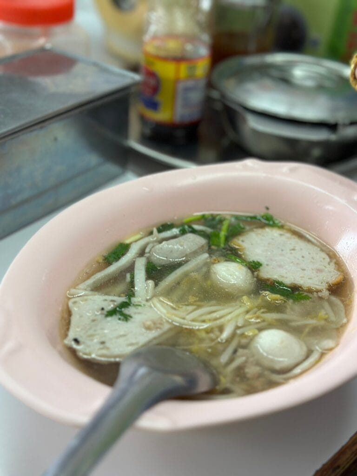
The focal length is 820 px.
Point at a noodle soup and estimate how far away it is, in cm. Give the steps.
Location: (214, 300)
Edge pixels: (66, 305), (349, 296)
Apparent size = sqrt((349 - 66)^2 + (305 - 296)^2) = 283 px
Real size ≈ 15.8 cm
Distance from the camera = focal length * real size / apparent size = 820 * 15.8 / 283 = 45.8 cm
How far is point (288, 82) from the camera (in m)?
0.682
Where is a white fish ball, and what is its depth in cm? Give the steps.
Location: (278, 350)
Edge pixels: (250, 344), (306, 355)
Apparent size = sqrt((306 - 250)^2 + (355 - 344)^2) = 57 px
Real size ≈ 3.0 cm
Distance from the camera = focal length * real size / apparent size = 820 * 3.0 / 57 = 43.2 cm
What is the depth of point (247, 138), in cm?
63.9
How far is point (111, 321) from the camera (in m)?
0.431
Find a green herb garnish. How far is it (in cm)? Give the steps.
Location: (285, 291)
Edge pixels: (263, 284), (309, 299)
Apparent size = sqrt((309 - 263)^2 + (299 - 284)^2) = 48 px
Real size ≈ 2.8 cm
Distance from the camera = focal length * real size / apparent size = 820 * 2.8 / 48 = 47.8 cm
